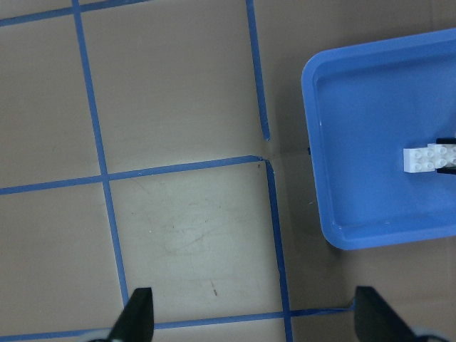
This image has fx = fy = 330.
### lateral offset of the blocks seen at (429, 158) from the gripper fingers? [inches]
9.8 inches right.

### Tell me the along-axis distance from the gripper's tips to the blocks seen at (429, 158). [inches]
It's 11.2 inches.

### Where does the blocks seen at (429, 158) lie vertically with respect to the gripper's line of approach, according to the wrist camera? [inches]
The blocks seen at (429, 158) is 1.7 inches up.

